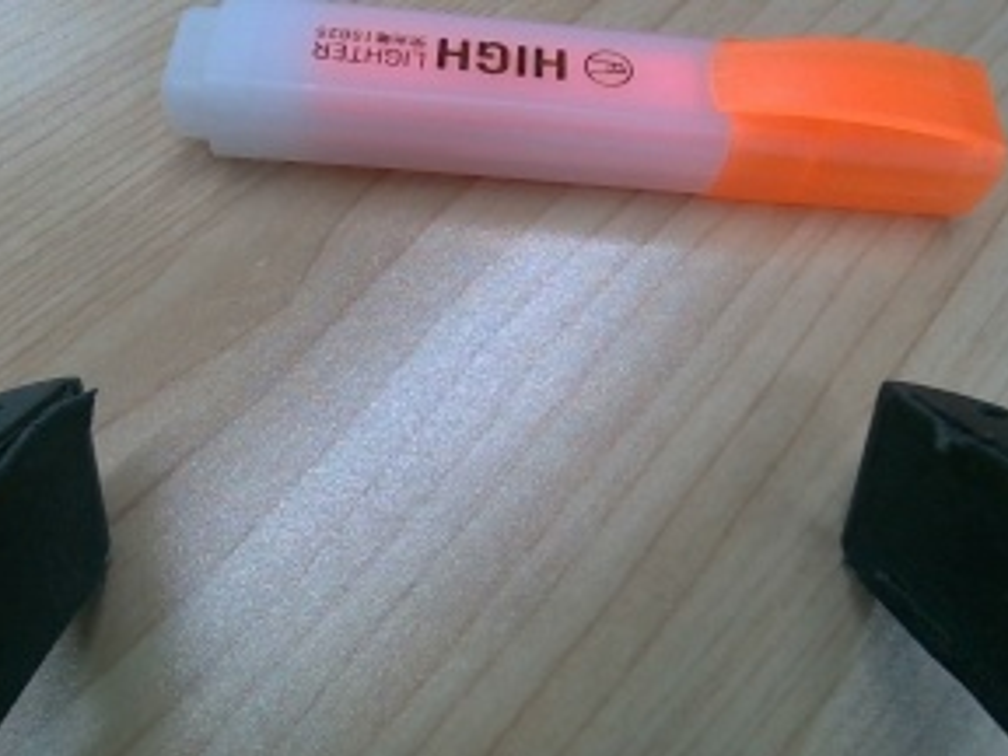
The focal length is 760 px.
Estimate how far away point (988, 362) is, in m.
0.106
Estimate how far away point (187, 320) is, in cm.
10.6
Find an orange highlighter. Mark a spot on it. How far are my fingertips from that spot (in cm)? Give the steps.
Where the fingertips would meet: pixel (496, 463), depth ≈ 11.2 cm
Orange highlighter: pixel (586, 106), depth ≈ 10.5 cm
Forward = object depth − fingertip depth = 10.5 − 11.2 = -0.7 cm
Right of the fingertips ≈ 1.2 cm
Down from the fingertips ≈ -5.0 cm
Total distance = √(forward² + right² + down²) = √((-0.7)² + 1.2² + (-5.0)²) = 5.2 cm
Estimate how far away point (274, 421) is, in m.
0.100
